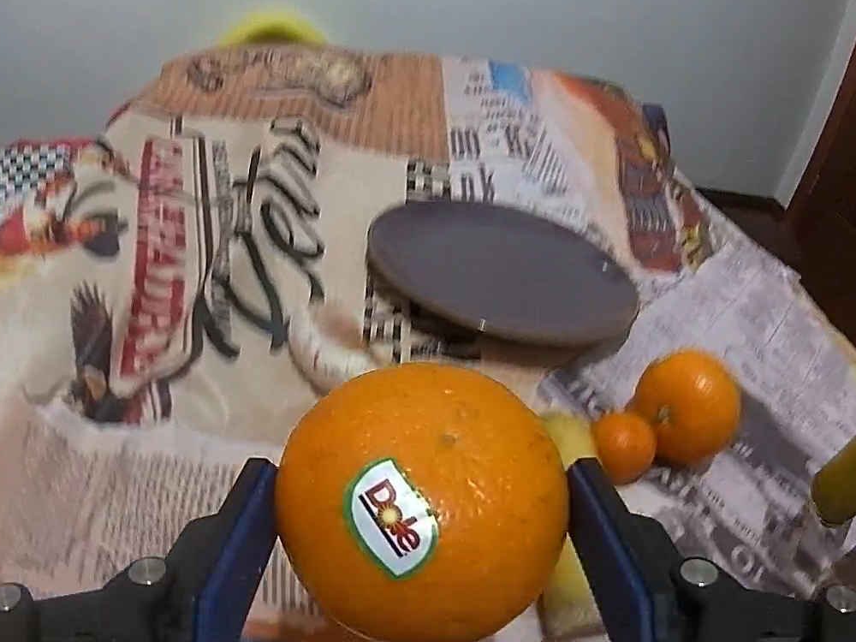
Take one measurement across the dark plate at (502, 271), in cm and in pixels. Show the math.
True size ≈ 18.9 cm
Edge pixels: (368, 238), (638, 305)
Size in pixels = sqrt((638 - 368)^2 + (305 - 238)^2) = 278 px
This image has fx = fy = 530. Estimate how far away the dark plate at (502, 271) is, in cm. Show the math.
Depth = focal length * true size / size in pixels = 530 * 18.9 / 278 = 36.0 cm
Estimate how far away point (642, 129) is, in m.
0.616
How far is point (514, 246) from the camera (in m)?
0.401
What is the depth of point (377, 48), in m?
1.232
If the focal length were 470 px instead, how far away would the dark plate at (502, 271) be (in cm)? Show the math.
Depth = focal length * true size / size in pixels = 470 * 18.9 / 278 = 32.0 cm
